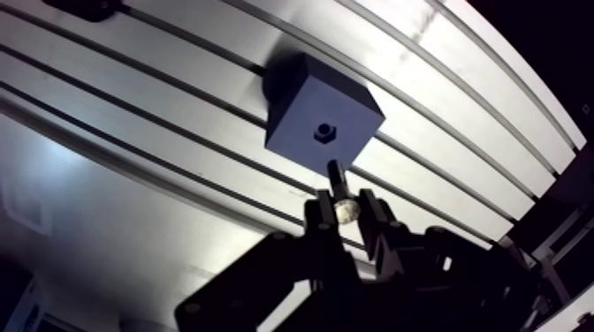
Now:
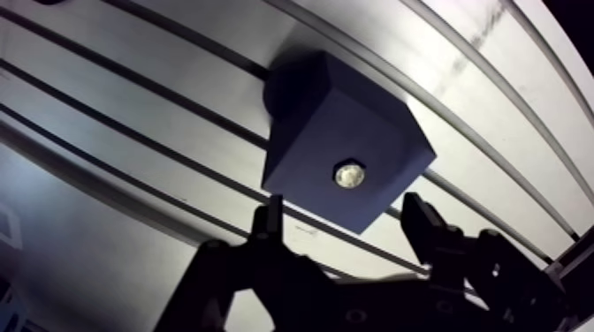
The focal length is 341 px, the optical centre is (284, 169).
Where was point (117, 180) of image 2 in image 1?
[144, 161]
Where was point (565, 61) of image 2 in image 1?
[494, 46]
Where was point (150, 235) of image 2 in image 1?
[172, 206]
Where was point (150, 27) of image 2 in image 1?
[176, 39]
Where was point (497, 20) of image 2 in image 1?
[431, 20]
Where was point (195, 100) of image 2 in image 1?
[211, 92]
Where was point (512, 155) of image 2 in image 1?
[458, 124]
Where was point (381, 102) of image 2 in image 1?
[344, 85]
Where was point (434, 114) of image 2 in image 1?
[389, 94]
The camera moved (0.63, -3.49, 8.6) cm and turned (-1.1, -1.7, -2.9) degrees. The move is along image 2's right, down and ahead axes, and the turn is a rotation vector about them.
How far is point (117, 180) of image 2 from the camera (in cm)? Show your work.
Match in image 1: (144, 161)
Lens distortion: too large to triangulate
Estimated depth ≈ 29.5 cm
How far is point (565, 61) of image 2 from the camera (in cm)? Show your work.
Match in image 1: (494, 46)
Lens distortion: too large to triangulate
Estimated depth ≈ 19.8 cm
